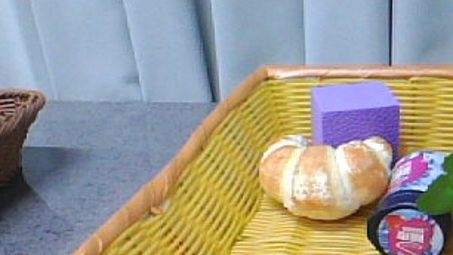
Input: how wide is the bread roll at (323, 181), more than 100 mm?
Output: no
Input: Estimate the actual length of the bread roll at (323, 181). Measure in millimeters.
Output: I'd say 94 mm.
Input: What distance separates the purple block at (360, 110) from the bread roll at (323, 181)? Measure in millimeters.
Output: Estimated: 69 mm.
